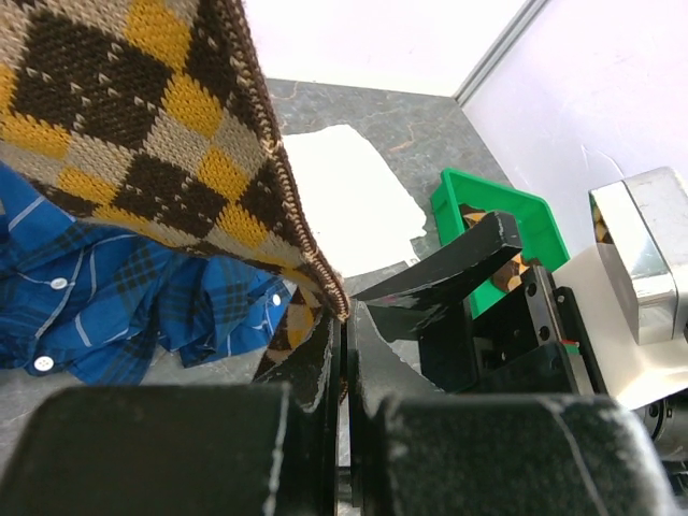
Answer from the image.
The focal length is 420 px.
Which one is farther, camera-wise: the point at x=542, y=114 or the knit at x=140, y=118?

The point at x=542, y=114.

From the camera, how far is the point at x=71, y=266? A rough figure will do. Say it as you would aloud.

Thirty-nine centimetres.

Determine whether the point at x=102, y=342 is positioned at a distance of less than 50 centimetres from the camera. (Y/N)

Y.

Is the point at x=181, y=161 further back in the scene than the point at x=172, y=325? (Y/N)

N.

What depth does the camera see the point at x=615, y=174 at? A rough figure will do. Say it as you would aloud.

Seventy-seven centimetres.

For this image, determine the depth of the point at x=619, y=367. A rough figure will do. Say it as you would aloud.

Fourteen centimetres.

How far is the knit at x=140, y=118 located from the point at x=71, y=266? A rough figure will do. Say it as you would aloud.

Thirty-eight centimetres.

